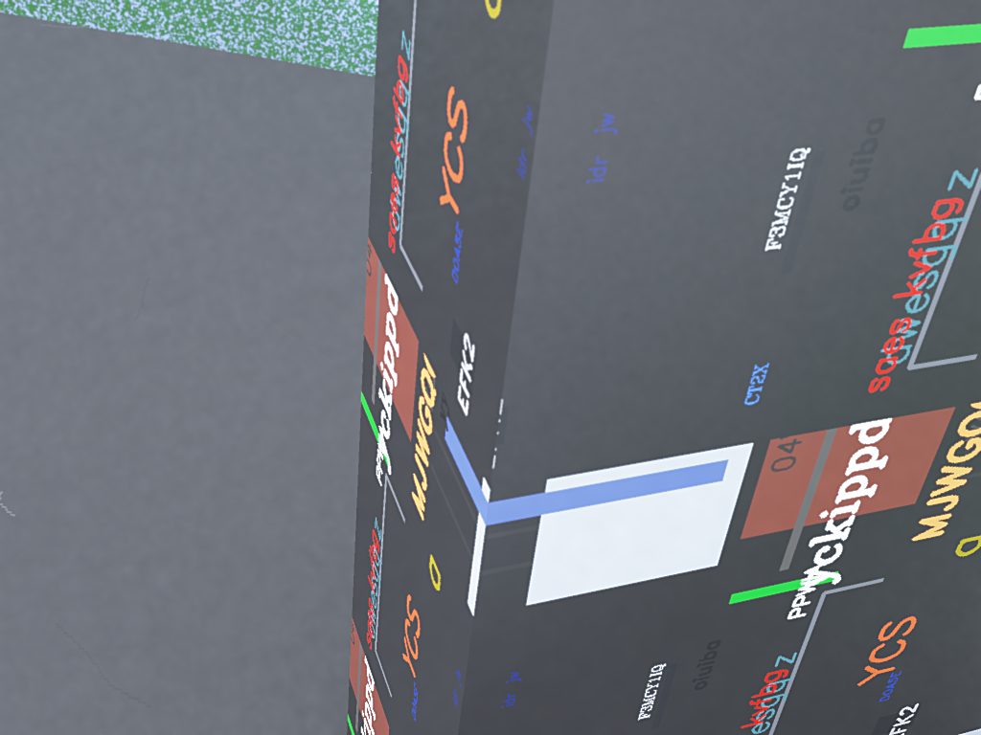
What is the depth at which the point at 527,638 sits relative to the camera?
0.651 feet

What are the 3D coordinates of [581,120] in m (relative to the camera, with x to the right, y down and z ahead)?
(0.010, -0.027, 0.142)

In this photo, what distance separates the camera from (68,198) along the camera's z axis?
0.506 m

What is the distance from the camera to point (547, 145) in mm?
143

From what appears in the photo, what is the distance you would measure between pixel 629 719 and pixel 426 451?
0.200 feet

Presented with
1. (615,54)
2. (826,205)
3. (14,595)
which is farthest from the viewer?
(14,595)

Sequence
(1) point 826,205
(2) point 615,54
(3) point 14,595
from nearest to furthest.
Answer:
(2) point 615,54
(1) point 826,205
(3) point 14,595

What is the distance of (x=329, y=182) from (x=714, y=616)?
35.6cm

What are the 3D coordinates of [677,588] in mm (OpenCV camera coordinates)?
(29, 34, 203)

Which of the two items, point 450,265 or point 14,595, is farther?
point 14,595

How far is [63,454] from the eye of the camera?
15.68 inches

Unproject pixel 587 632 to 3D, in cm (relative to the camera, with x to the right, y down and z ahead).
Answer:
(1.5, 4.1, 20.3)

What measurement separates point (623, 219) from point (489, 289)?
0.020 meters

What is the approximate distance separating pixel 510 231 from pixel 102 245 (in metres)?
0.362

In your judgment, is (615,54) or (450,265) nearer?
(615,54)

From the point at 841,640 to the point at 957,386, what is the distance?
5.8 centimetres

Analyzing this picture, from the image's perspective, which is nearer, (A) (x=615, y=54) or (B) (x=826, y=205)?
(A) (x=615, y=54)

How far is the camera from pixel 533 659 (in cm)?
20.3

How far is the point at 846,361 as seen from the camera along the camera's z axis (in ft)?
0.599

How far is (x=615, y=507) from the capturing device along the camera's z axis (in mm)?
186

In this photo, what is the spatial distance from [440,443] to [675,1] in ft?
0.264

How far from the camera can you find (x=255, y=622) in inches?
13.99

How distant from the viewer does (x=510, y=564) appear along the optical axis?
0.186 metres
